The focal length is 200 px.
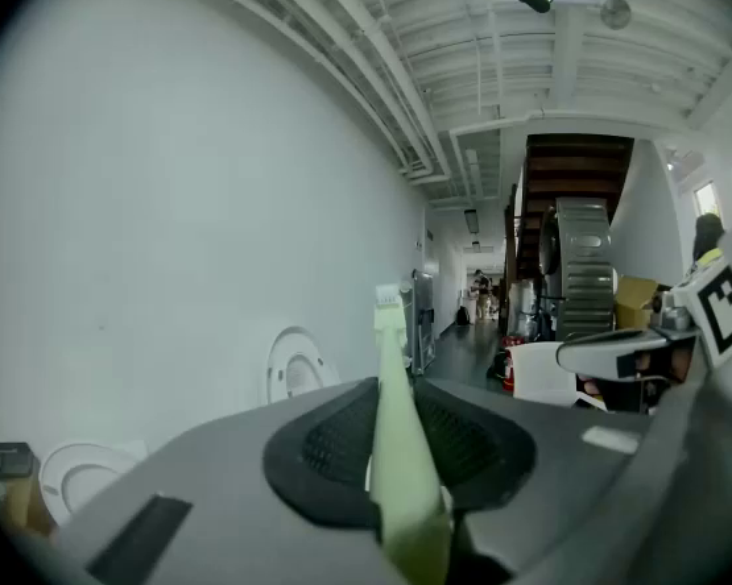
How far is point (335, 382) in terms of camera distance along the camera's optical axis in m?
1.004

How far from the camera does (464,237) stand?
393.9 centimetres

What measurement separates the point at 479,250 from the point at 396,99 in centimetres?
348.8

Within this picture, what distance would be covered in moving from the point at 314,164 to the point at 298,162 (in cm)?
12.4

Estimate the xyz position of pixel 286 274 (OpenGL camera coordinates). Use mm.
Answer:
(-387, 84, -951)

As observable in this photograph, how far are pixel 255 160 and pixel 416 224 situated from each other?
2090 mm

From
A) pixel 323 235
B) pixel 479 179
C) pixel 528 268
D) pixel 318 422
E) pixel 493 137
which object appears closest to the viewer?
pixel 318 422

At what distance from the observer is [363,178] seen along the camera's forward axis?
1.478 metres

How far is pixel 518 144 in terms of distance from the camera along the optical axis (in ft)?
4.766

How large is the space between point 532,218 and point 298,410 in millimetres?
3031

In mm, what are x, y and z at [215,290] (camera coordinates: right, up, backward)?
(-569, 2, -674)

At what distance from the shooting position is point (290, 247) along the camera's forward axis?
968 mm

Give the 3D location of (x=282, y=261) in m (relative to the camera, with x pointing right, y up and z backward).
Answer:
(-0.402, 0.146, -0.930)

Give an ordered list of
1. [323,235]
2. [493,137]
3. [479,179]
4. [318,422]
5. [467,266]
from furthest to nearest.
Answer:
[467,266] > [479,179] > [493,137] > [323,235] > [318,422]

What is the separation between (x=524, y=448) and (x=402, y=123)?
6.579ft

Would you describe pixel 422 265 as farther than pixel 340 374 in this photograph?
Yes

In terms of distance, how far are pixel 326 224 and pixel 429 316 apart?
158.1 centimetres

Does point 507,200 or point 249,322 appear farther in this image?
point 507,200

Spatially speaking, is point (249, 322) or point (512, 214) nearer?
point (249, 322)

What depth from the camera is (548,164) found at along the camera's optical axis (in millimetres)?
1372

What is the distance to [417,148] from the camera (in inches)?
65.38

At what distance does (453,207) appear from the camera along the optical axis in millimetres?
3051

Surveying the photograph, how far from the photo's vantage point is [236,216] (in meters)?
0.728
